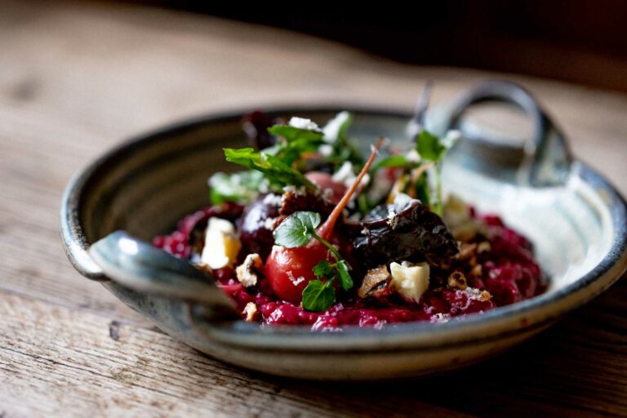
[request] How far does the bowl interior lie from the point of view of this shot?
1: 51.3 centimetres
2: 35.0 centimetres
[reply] 1
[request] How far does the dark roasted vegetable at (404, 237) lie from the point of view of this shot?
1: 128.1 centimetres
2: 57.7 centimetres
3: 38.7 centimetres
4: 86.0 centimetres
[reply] 3
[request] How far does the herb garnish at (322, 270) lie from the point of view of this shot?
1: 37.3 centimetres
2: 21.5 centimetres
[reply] 1
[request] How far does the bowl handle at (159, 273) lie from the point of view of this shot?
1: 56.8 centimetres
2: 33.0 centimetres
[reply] 2
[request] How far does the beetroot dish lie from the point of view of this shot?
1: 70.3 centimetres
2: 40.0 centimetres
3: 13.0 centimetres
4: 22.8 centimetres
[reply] 2
